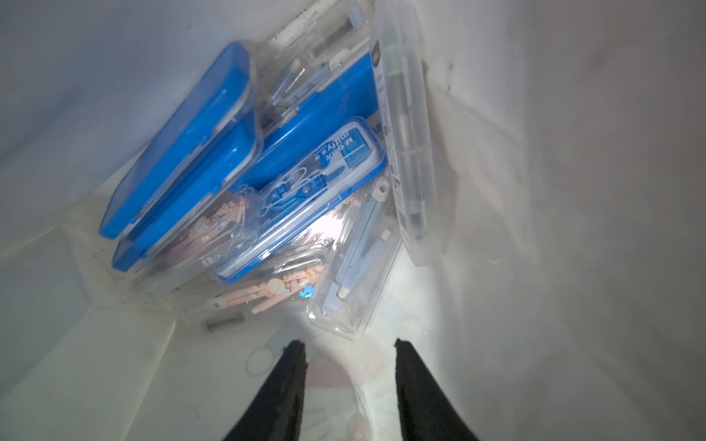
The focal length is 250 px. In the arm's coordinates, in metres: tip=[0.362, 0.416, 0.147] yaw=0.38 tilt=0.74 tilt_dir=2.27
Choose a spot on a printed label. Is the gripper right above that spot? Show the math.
Printed label: pixel (305, 199)
Going straight down, the gripper lands at: (390, 316)
Error right in the image ~ -0.050 m
Error up in the image ~ 0.079 m
Image right, in the arm's axes = (cos(yaw), sin(yaw)) = (cos(0.38), sin(0.38)) = (0.929, 0.371)
Image up, in the arm's axes = (-sin(yaw), cos(yaw)) = (-0.371, 0.929)
Move = error right * image right + error up * image up = -0.050 * (0.929, 0.371) + 0.079 * (-0.371, 0.929) = (-0.076, 0.055) m
New position = tip + move = (0.362, 0.416) + (-0.076, 0.055) = (0.286, 0.471) m
Distance to move = sqrt((-0.076)**2 + 0.055**2) = 0.094 m
Lined up (within 0.02 m)? 0.094 >= 0.02, so no
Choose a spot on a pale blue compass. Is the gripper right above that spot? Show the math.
Pale blue compass: pixel (355, 263)
Going straight down, the gripper lands at: (390, 316)
Error right in the image ~ -0.022 m
Error up in the image ~ 0.038 m
Image right, in the arm's axes = (cos(yaw), sin(yaw)) = (cos(0.38), sin(0.38)) = (0.929, 0.371)
Image up, in the arm's axes = (-sin(yaw), cos(yaw)) = (-0.371, 0.929)
Move = error right * image right + error up * image up = -0.022 * (0.929, 0.371) + 0.038 * (-0.371, 0.929) = (-0.035, 0.027) m
New position = tip + move = (0.362, 0.416) + (-0.035, 0.027) = (0.327, 0.443) m
Distance to move = sqrt((-0.035)**2 + 0.027**2) = 0.044 m
Lined up (within 0.02 m)? 0.044 >= 0.02, so no
